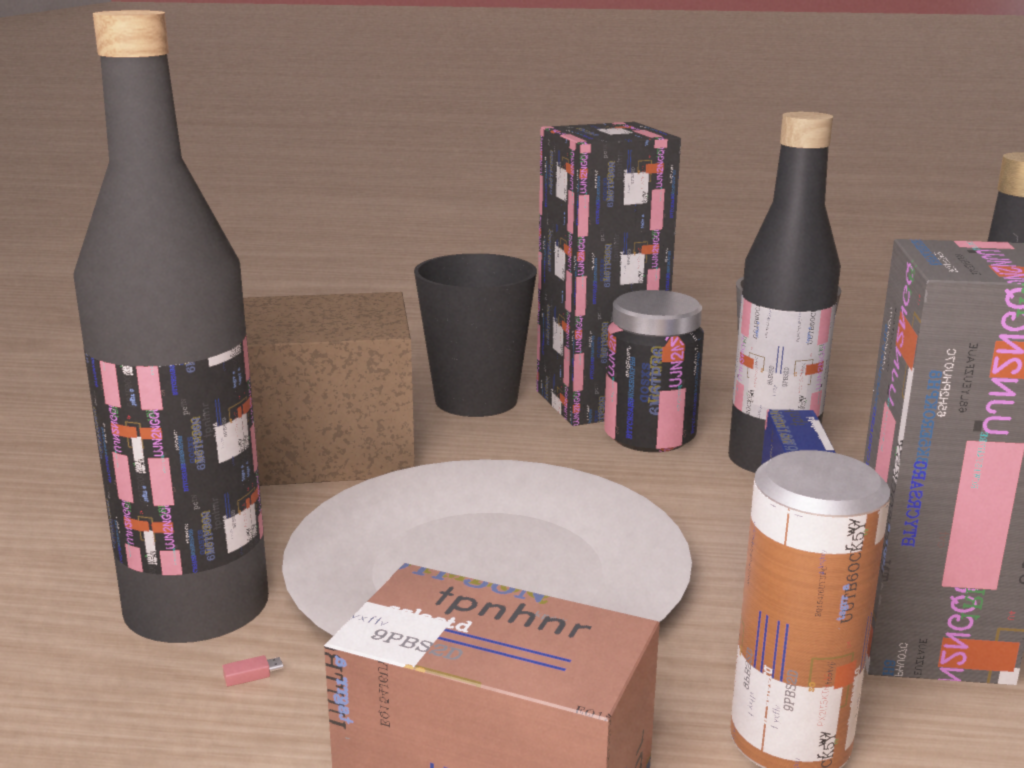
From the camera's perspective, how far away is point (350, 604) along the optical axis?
58.7 centimetres

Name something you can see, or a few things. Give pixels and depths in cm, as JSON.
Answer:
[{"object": "plate", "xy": [489, 538], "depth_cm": 66.5}, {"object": "bottle", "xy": [787, 293], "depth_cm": 70.5}]

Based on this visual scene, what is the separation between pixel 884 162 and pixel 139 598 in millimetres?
1476

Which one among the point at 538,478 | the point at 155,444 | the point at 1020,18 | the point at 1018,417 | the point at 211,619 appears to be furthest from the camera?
the point at 1020,18

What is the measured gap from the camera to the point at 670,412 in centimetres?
76.8

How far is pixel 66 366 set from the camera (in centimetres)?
92.8

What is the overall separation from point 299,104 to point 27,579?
69.79 inches

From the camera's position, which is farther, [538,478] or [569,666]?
[538,478]

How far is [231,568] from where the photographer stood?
0.571 meters

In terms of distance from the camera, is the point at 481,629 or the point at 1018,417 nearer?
the point at 481,629

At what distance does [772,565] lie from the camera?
0.453 metres

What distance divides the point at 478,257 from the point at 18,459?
1.169 ft

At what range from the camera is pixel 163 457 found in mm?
535

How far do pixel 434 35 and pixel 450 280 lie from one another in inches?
117.81

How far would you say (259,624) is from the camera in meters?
0.589

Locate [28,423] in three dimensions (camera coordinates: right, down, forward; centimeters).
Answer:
(-35.1, 2.9, 82.2)

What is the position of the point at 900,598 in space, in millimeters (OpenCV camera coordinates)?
(183, 101, 535)

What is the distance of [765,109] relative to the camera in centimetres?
224.4
